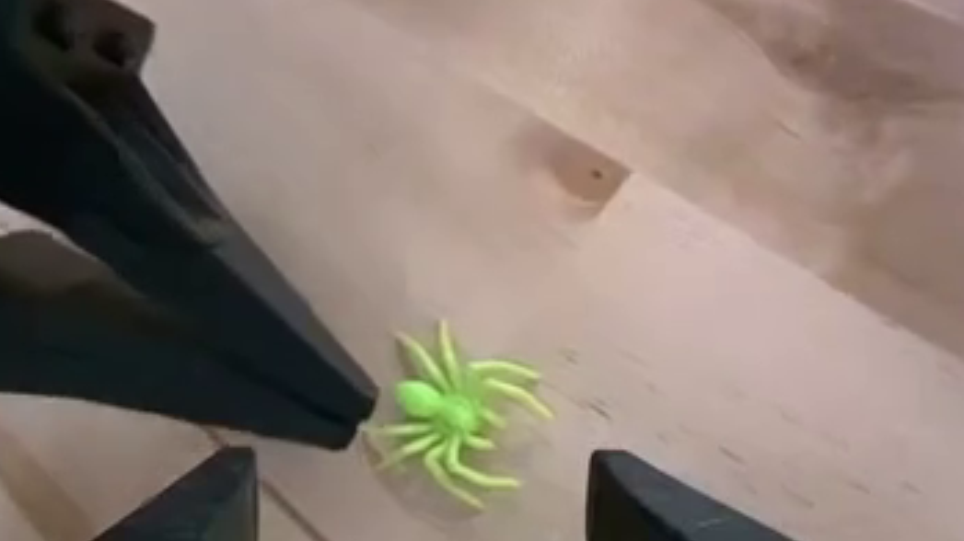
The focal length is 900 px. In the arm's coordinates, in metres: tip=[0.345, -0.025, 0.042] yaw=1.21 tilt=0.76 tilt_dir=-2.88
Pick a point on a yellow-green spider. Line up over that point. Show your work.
Yellow-green spider: at (451, 423)
Where the gripper would land: (555, 516)
Error right in the image ≈ -0.017 m
Error up in the image ≈ 0.016 m
Image right, in the arm's axes = (cos(yaw), sin(yaw)) = (cos(1.21), sin(1.21)) = (0.353, 0.936)
Image up, in the arm's axes = (-sin(yaw), cos(yaw)) = (-0.936, 0.353)
Move = error right × image right + error up × image up = -0.017 × (0.353, 0.936) + 0.016 × (-0.936, 0.353) = (-0.021, -0.010) m
Target = tip + move = (0.345, -0.025) + (-0.021, -0.010) = (0.324, -0.035) m
Length of the move = √((-0.021)² + (-0.010)²) = 0.023 m
Lined up before the move (within 0.02 m)? 0.023 ≥ 0.02, so no
